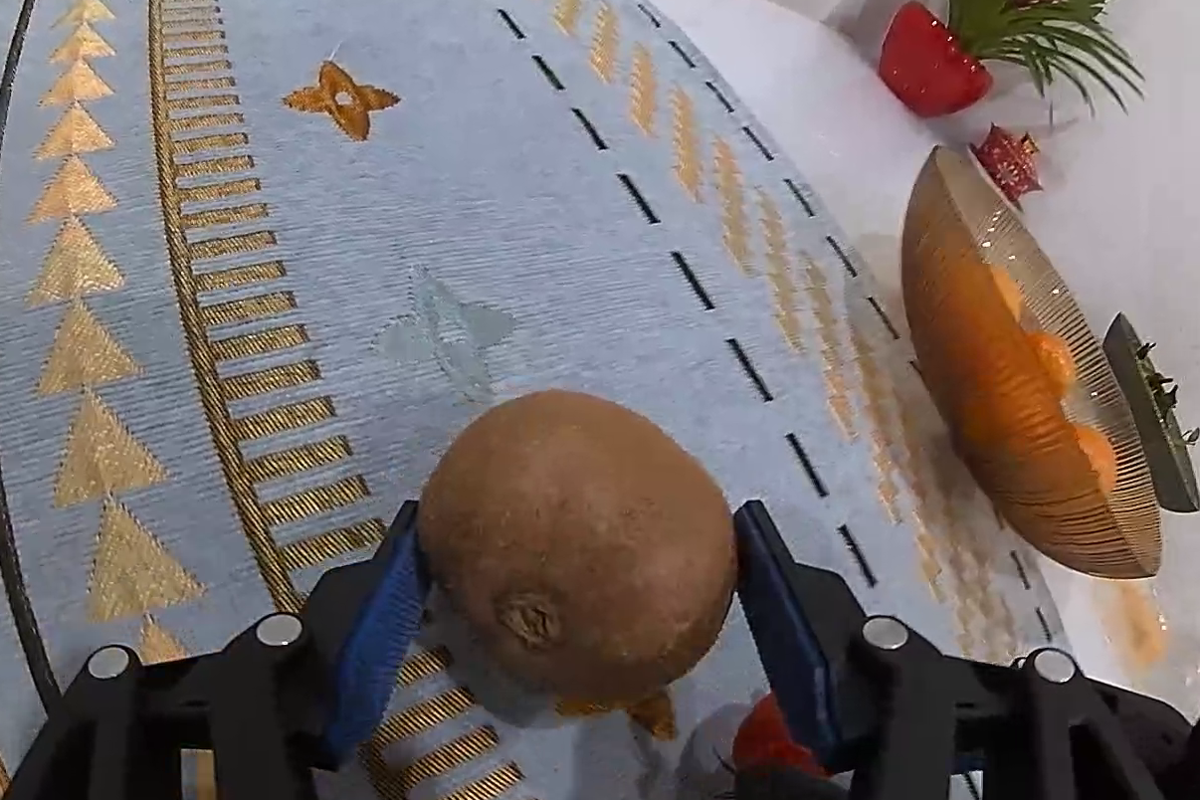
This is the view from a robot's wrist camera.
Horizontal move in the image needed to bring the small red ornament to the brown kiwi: left.
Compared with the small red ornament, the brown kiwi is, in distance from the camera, closer.
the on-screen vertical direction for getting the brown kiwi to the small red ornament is up
